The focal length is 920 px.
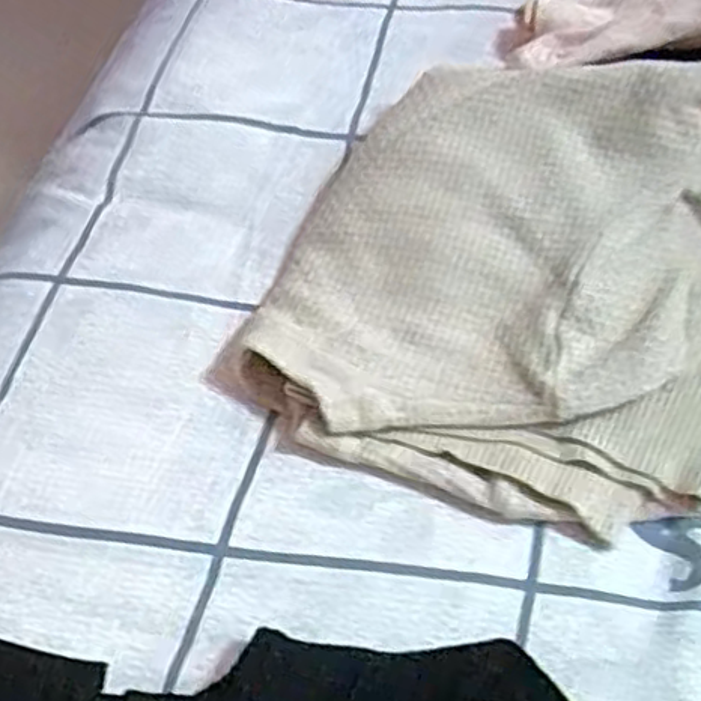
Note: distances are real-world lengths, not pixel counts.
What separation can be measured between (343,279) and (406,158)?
0.281 ft

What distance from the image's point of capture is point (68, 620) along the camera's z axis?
418 millimetres

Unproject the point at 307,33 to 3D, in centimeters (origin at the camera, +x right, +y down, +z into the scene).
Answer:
(-3.2, -23.4, 69.6)

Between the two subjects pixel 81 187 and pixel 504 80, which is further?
pixel 81 187

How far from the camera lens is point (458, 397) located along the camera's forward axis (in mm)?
464

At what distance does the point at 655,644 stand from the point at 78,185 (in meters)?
0.44

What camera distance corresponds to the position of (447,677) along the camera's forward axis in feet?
1.26

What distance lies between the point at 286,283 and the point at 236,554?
16.0cm

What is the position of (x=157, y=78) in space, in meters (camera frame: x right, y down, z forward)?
(-0.136, -0.190, 0.657)

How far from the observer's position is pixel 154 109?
636mm

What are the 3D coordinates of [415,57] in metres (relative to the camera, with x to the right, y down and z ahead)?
(0.047, -0.212, 0.680)

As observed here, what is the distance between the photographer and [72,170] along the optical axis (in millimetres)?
616

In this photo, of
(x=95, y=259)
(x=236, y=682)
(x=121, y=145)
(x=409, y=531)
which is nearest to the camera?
(x=236, y=682)

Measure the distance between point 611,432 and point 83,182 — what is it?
0.37 m

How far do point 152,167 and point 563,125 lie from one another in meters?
0.26

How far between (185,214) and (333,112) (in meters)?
0.13

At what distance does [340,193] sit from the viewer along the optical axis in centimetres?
55.0

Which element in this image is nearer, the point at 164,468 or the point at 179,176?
the point at 164,468

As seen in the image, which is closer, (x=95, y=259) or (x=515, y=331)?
(x=515, y=331)

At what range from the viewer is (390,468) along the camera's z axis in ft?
1.51

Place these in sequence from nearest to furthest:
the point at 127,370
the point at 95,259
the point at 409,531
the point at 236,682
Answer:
the point at 236,682, the point at 409,531, the point at 127,370, the point at 95,259

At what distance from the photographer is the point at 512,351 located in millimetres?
474

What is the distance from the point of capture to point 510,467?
1.481ft
